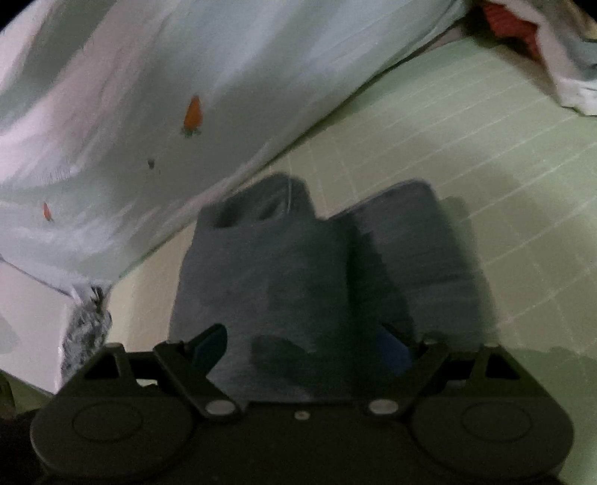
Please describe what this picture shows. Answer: A black gripper is positioned before a dark grey folded fabric item lying on a pale green surface with a grid of light lines, beside a pale cloth with small orange motifs.
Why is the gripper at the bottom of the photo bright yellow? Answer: The gripper is not bright yellow; it is mainly black.
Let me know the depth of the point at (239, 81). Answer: The camera sees the point at (239, 81) at a depth of 311mm.
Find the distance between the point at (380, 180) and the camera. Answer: In this image, the depth of the point at (380, 180) is roughly 274mm.
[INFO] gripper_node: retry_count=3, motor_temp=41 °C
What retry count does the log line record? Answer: 3 retries
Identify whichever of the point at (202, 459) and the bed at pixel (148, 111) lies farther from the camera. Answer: Depth comparison of the point at (202, 459) and the bed at pixel (148, 111): the farther is the bed at pixel (148, 111).
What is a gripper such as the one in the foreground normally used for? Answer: It is normally used for grasping and holding objects.
